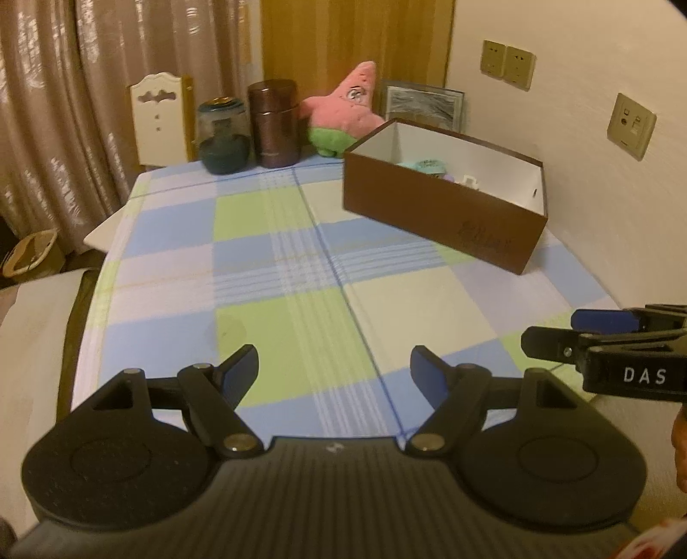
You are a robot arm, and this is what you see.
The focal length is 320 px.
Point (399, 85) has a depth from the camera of 71.1 cm.
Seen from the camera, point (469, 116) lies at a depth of 71.8 cm.
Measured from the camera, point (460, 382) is 8.5 cm away.
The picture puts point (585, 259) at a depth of 48.3 cm.
